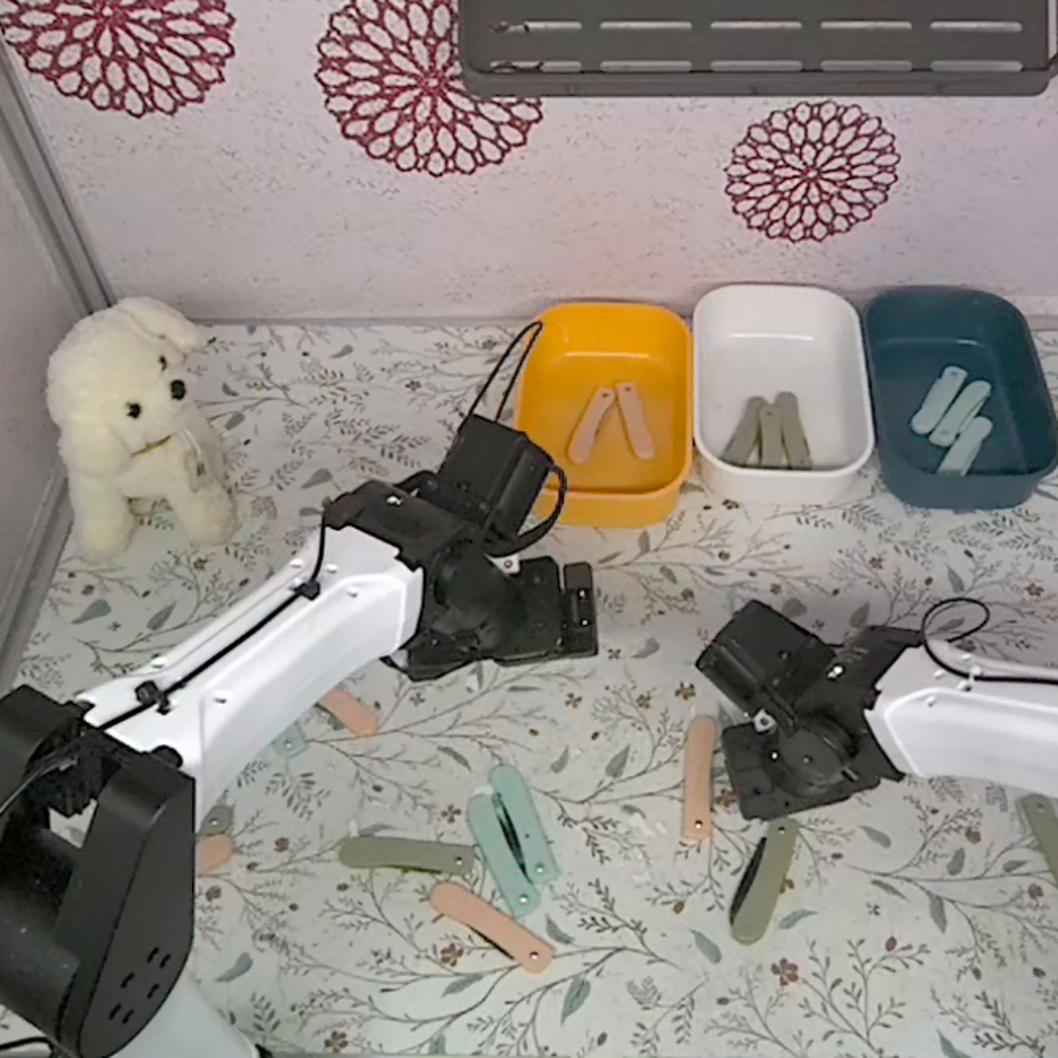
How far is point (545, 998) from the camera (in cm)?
82.0
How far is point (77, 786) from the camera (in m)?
0.489
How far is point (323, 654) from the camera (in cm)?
55.8
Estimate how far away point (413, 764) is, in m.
0.931
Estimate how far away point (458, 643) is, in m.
0.751
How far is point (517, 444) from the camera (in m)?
0.713
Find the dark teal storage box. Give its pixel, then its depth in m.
(917, 337), 1.191 m
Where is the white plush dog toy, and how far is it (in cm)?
(128, 425), 93.0 cm
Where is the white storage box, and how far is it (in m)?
(761, 339), 1.217 m
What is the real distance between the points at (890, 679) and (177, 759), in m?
0.376
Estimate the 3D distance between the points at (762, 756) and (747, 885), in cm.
11.7
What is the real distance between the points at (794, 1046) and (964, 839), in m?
0.202
